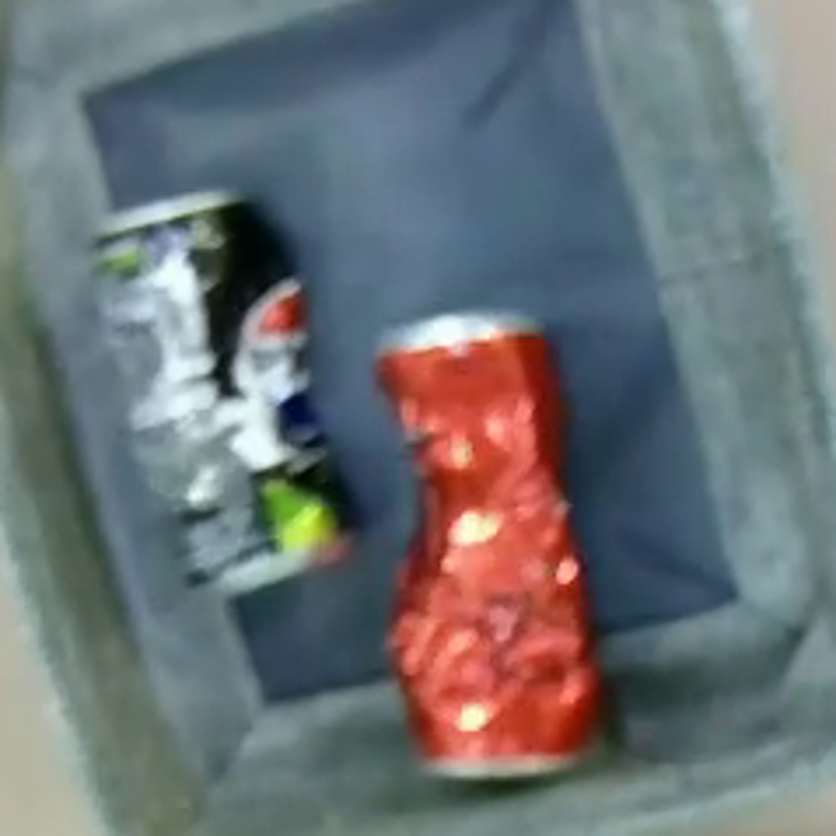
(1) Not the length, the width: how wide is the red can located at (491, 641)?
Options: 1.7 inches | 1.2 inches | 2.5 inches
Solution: 1.7 inches
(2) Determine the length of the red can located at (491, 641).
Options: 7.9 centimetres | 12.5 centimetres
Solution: 12.5 centimetres
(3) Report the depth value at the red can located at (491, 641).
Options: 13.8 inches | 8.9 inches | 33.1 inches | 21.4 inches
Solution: 13.8 inches
